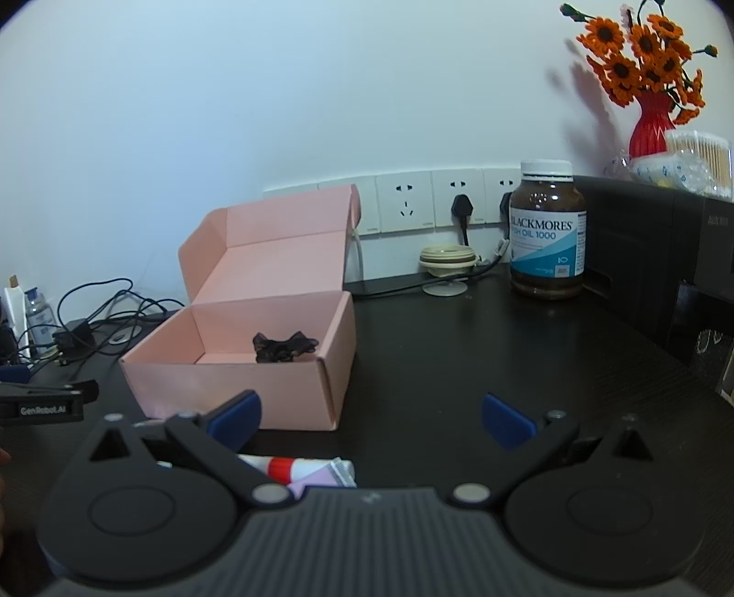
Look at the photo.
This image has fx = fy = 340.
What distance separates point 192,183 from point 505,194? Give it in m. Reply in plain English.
Around 0.493 meters.
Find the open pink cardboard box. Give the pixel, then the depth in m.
239,368, 0.199 meters
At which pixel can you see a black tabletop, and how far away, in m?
459,358, 0.280 meters
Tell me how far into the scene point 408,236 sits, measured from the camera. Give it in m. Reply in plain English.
About 0.507 meters.
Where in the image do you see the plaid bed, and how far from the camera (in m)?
This photo doesn't show any plaid bed.
